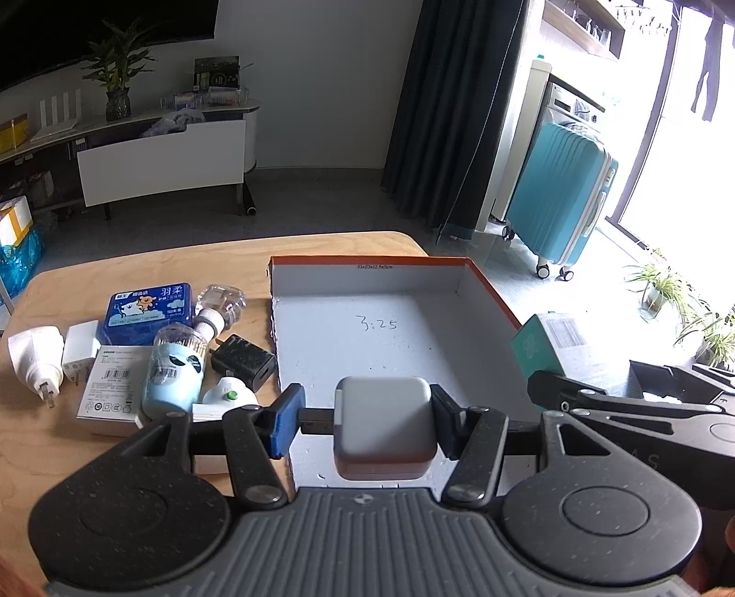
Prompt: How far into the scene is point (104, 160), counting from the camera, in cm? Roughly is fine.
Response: 78cm.

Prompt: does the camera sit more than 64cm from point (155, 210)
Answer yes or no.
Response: Yes.

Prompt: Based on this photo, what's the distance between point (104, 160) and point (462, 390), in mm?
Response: 1193mm.

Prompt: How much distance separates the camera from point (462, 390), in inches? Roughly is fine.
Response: 12in.

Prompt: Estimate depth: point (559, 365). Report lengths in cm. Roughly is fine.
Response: 16cm.

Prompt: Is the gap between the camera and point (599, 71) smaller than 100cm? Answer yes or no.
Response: No.

